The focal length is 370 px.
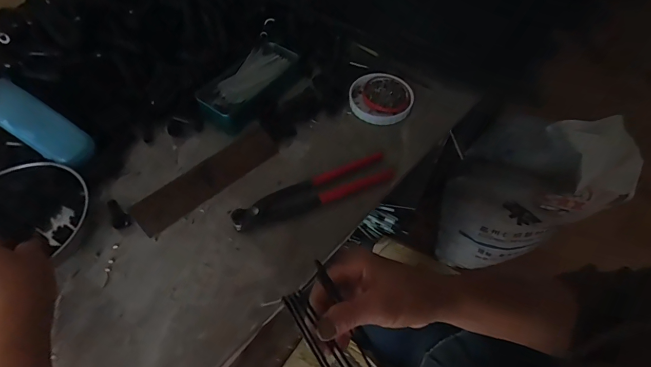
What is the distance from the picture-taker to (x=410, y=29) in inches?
25.81

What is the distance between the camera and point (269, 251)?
0.404m

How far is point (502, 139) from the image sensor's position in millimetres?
1050

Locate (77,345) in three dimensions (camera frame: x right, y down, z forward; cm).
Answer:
(-23.3, 15.2, 34.7)

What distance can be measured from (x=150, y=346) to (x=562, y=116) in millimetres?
907

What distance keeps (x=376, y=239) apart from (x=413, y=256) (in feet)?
0.439

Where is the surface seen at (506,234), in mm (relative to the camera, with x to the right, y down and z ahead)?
(520, 145, 1061)

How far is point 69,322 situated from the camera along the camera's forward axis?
1.183ft

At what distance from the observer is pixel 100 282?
0.381 meters

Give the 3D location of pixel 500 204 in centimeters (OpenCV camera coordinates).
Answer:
(46.2, 5.5, 97.5)

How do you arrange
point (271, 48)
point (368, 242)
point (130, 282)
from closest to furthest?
point (130, 282) → point (271, 48) → point (368, 242)

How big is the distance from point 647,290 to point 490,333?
137mm

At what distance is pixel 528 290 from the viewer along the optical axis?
0.352 m

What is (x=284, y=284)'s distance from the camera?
15.15 inches

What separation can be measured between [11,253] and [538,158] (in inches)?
43.74

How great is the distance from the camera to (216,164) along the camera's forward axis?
449 millimetres

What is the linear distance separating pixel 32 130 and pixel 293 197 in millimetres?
318

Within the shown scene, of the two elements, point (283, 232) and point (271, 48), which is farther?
point (271, 48)

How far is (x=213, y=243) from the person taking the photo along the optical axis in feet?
1.339

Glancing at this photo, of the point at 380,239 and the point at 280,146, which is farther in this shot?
the point at 380,239

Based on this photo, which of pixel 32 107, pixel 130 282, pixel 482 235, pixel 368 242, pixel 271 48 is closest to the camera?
pixel 130 282

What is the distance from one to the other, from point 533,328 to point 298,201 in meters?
0.267

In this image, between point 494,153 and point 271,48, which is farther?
point 494,153
